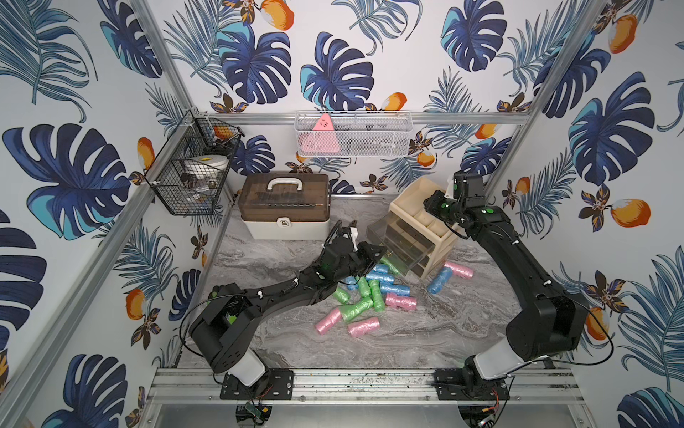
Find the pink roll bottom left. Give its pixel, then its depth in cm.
(328, 320), 86.0 cm
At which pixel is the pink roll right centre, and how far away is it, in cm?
(407, 303), 88.7 cm
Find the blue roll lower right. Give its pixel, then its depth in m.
(385, 288), 0.918 m
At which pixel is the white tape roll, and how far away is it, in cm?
(206, 166), 80.7 cm
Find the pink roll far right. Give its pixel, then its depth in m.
(461, 270), 0.968 m
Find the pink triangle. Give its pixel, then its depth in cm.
(322, 138), 90.9 cm
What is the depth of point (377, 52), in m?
0.807
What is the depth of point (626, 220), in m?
0.634
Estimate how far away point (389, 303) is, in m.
0.893
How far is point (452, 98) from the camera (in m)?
0.921
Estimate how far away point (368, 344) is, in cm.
83.5
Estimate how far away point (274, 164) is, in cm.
115.3
